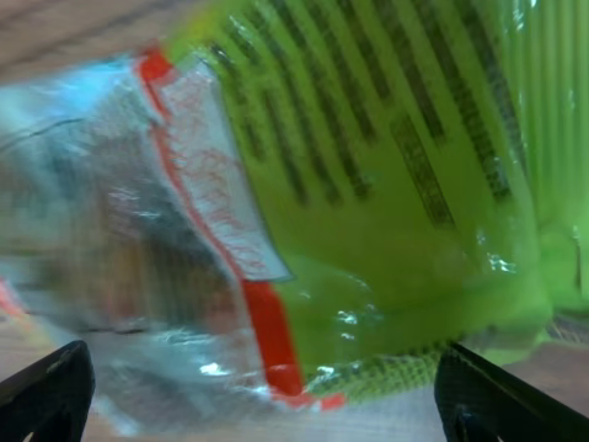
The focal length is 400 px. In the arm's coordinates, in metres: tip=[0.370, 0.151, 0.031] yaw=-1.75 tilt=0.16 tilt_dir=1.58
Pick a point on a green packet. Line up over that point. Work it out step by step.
Green packet: at (316, 193)
Where the gripper would land: (277, 290)
Error right in the picture ≈ 0.010 m
Error up in the picture ≈ 0.032 m
Picture right, in the arm's axes = (cos(yaw), sin(yaw)) = (cos(-1.75), sin(-1.75)) = (-0.178, -0.984)
Picture up, in the arm's axes = (-sin(yaw), cos(yaw)) = (0.984, -0.178)
Move = error right × picture right + error up × picture up = 0.010 × (-0.178, -0.984) + 0.032 × (0.984, -0.178) = (0.030, -0.016) m
Target = tip + move = (0.370, 0.151) + (0.030, -0.016) = (0.400, 0.135) m
Length of the move = √(0.030² + (-0.016)²) = 0.034 m
Lined up already (within 0.02 m)? 0.034 ≥ 0.02, so no
